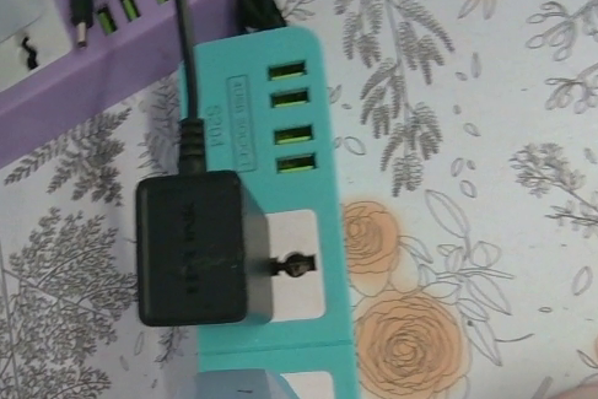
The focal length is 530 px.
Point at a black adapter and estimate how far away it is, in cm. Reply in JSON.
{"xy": [204, 267], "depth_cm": 12.0}
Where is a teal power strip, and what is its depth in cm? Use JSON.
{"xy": [263, 76], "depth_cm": 17.3}
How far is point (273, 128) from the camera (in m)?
0.170
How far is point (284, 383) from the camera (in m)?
0.104
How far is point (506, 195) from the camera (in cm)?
18.2
